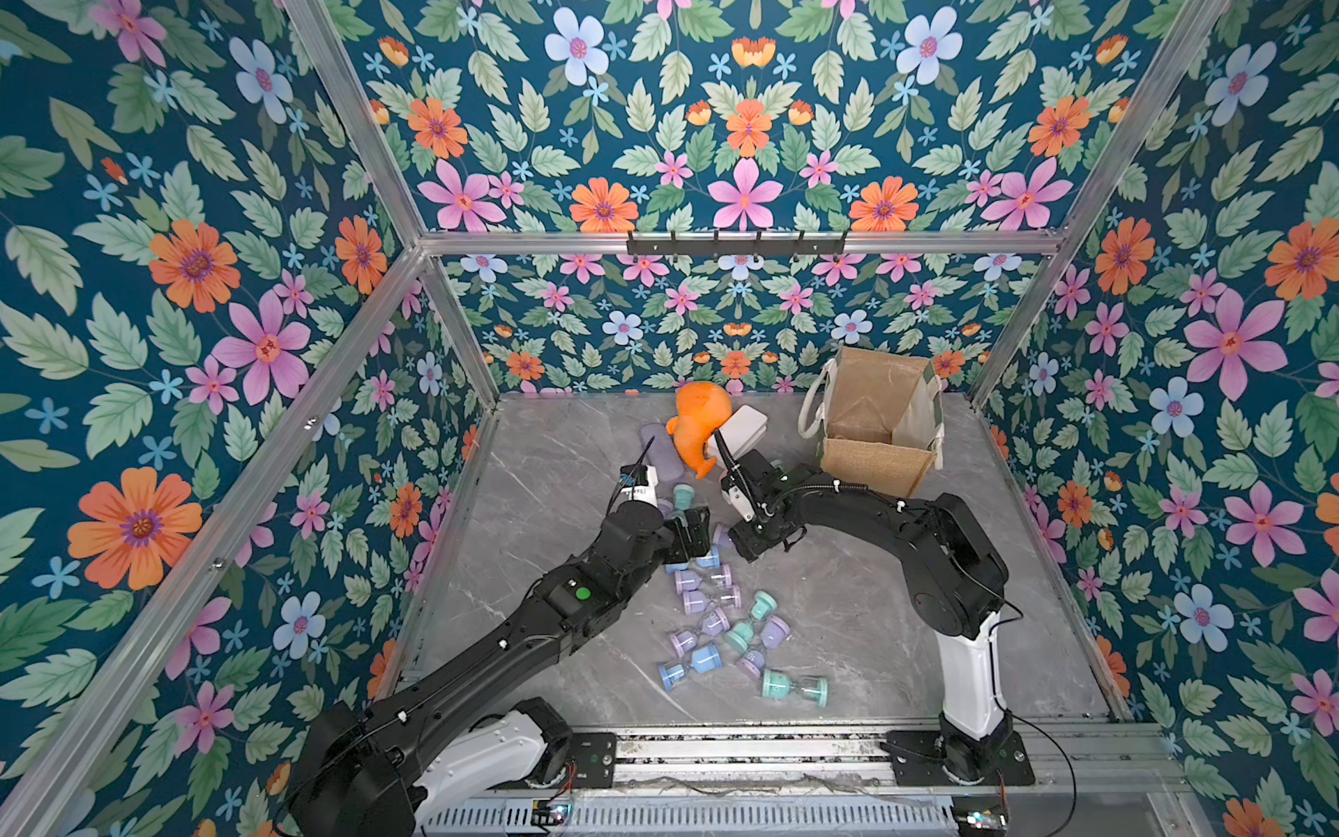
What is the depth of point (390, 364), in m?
0.907
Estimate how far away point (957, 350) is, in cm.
116.9
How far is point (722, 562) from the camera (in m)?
0.928
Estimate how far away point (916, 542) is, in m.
0.527
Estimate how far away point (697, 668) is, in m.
0.823
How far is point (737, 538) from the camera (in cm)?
88.3
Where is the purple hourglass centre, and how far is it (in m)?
(683, 641), 0.834 m
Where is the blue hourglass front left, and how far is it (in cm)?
(669, 674), 80.0 cm
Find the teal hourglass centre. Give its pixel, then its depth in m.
(764, 603), 0.883 m
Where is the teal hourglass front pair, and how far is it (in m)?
(774, 683), 0.789 m
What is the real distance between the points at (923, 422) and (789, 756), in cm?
62.7
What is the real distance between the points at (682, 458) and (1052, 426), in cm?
74.8
